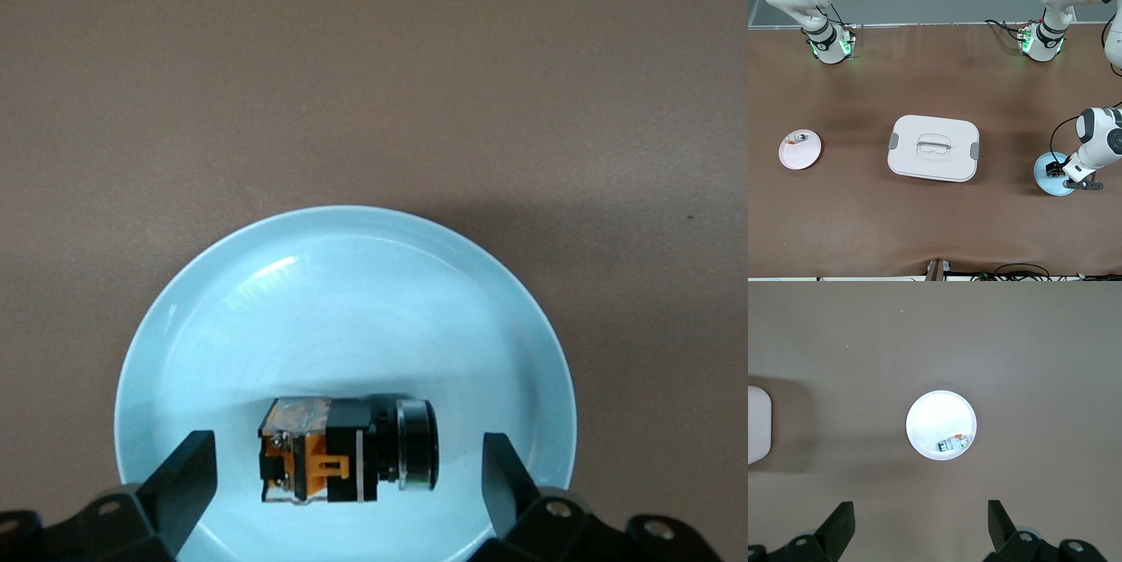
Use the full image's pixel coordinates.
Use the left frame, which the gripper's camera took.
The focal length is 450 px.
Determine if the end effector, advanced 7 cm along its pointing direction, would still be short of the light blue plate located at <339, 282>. No
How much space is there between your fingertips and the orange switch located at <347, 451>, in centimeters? 0.2 cm
